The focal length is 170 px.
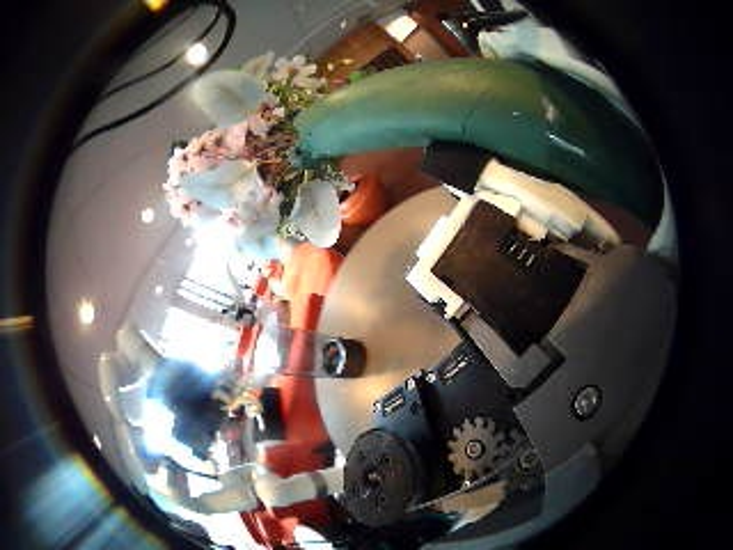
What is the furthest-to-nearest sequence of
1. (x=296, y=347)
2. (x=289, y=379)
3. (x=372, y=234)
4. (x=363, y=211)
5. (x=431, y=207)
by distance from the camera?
1. (x=363, y=211)
2. (x=289, y=379)
3. (x=372, y=234)
4. (x=431, y=207)
5. (x=296, y=347)

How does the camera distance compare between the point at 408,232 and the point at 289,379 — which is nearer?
the point at 408,232

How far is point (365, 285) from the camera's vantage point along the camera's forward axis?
0.594 meters

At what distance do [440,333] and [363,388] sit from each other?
26.7 cm

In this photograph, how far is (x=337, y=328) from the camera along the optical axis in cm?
61.2

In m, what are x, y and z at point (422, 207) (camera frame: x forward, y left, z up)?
(0.524, -0.203, 0.206)

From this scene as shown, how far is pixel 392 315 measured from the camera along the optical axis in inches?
18.02

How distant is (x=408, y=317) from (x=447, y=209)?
0.318 m

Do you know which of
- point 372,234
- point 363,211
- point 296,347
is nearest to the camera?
point 296,347

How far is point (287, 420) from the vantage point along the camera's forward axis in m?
0.824

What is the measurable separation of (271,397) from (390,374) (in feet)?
3.423

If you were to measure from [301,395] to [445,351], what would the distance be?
1033mm

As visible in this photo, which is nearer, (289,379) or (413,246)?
(413,246)

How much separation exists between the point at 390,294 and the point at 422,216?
0.262 meters

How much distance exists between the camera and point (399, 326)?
42.5cm

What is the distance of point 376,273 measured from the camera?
0.573 metres

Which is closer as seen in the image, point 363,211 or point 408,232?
point 408,232

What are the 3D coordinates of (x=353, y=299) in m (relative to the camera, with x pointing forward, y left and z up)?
(0.613, 0.022, -0.101)

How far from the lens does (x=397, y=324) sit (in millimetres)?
434

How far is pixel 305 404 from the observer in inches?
36.39

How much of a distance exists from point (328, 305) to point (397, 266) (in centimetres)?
36.1

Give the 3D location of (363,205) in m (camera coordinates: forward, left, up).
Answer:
(1.699, -0.032, 0.669)

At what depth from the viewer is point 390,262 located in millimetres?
545
